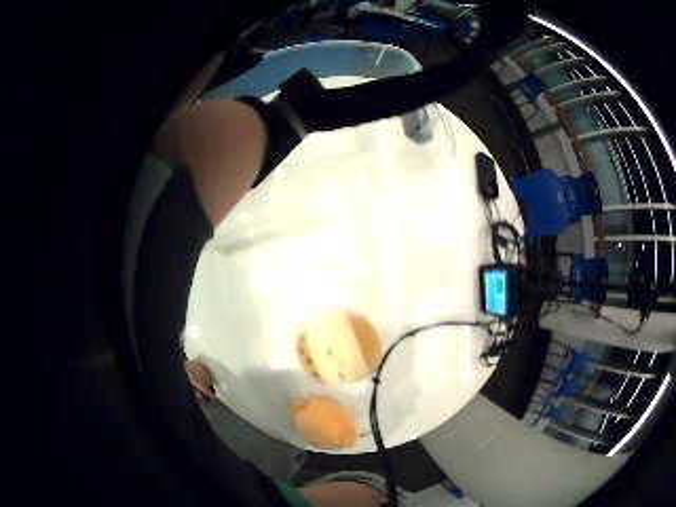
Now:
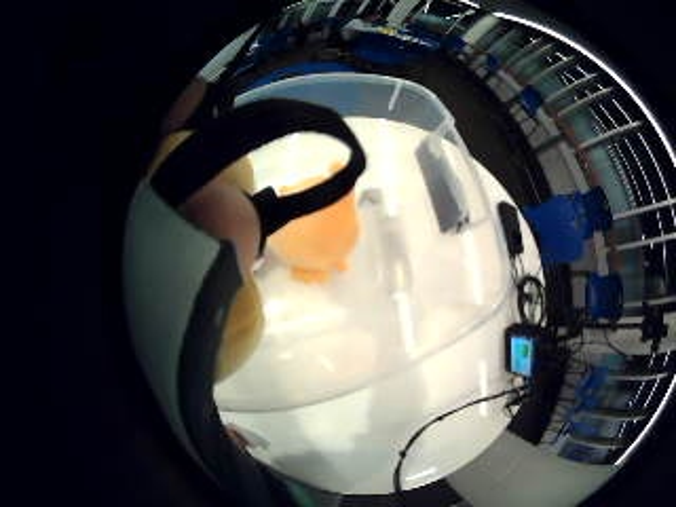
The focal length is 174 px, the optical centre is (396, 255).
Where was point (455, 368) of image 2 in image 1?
[424, 286]
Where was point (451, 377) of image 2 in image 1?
[420, 294]
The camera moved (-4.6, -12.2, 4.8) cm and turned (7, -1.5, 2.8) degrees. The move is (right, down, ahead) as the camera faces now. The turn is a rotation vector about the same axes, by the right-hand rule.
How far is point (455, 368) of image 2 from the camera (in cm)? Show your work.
In image 1: (424, 286)
Lens distortion: too large to triangulate
Depth ≈ 27.8 cm
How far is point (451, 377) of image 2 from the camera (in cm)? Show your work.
In image 1: (420, 294)
Lens distortion: too large to triangulate
Depth ≈ 27.2 cm
